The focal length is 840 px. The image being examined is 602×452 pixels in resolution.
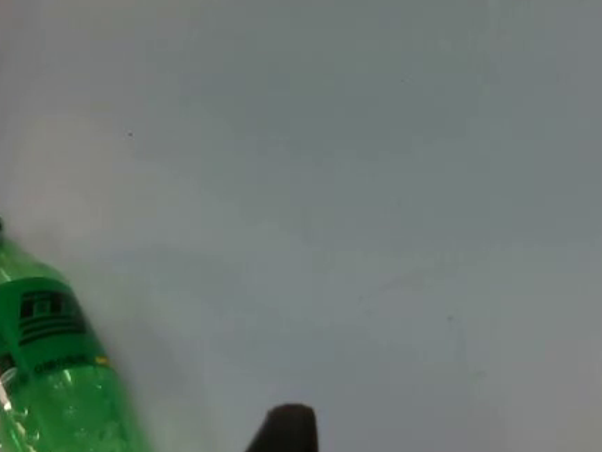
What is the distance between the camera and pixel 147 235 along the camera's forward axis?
0.51 metres

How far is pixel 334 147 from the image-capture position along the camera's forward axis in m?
0.55

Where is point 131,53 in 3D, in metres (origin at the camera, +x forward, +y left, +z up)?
(0.624, 0.122, 0.125)

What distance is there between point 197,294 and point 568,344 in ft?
0.67

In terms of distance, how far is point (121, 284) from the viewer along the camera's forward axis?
1.599 ft

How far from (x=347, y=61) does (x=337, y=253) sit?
17.6cm

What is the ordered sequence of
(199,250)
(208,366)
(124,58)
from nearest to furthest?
(208,366), (199,250), (124,58)

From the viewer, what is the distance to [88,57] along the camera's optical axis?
623 millimetres

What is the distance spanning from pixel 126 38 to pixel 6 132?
11.8 cm

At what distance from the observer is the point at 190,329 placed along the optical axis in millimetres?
465

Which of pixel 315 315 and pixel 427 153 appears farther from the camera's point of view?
pixel 427 153

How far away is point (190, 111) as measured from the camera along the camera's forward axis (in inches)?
22.83

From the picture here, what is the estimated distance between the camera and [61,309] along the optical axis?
1.360 ft

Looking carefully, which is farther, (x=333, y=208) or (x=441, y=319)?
(x=333, y=208)

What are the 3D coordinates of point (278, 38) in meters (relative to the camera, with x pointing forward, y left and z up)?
(0.629, 0.017, 0.139)

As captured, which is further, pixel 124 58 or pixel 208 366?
pixel 124 58

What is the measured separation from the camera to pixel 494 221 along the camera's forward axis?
0.50 meters

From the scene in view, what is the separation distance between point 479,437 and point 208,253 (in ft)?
0.62

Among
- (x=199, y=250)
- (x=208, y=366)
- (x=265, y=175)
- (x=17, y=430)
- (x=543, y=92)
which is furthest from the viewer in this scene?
(x=543, y=92)

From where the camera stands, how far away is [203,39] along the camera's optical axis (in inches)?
24.86

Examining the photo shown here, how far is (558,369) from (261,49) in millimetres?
321

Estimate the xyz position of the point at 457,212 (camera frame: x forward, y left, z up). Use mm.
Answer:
(508, -95, 8)

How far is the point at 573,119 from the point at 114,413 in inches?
13.75
